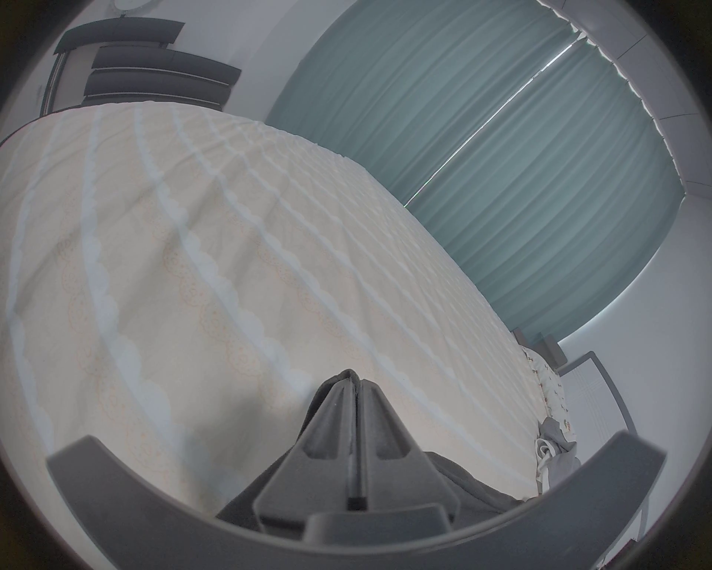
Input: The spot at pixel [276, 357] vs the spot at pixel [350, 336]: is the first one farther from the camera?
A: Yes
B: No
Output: B
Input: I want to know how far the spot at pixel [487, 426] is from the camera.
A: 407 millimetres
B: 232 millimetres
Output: B
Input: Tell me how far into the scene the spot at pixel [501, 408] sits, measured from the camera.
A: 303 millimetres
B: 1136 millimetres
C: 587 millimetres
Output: A
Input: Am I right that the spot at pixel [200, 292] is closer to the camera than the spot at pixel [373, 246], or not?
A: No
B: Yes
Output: B
